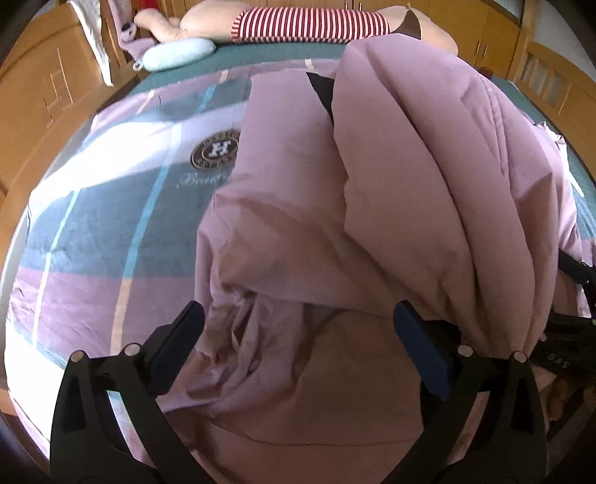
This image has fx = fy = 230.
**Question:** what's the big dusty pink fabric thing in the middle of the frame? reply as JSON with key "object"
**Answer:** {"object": "garment"}

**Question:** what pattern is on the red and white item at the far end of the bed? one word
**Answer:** Stripes

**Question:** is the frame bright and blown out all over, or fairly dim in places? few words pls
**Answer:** Fairly dim in places

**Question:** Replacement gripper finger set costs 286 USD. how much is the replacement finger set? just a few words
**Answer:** 286 USD

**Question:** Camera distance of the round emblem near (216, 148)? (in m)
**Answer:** About 0.279 m

